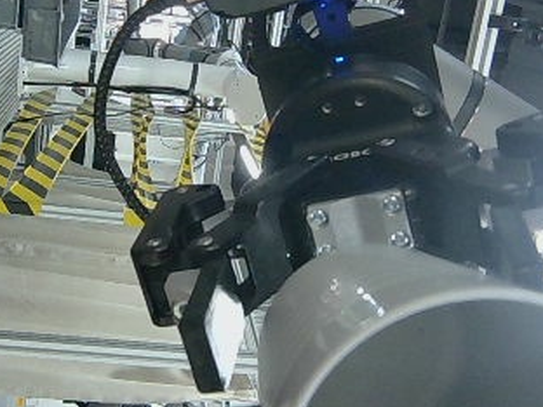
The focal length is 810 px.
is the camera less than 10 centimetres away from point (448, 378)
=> no
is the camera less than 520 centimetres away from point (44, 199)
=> yes
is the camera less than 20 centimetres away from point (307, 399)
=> yes
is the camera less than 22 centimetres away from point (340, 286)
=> yes
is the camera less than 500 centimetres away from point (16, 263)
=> yes
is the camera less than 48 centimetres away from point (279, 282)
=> yes
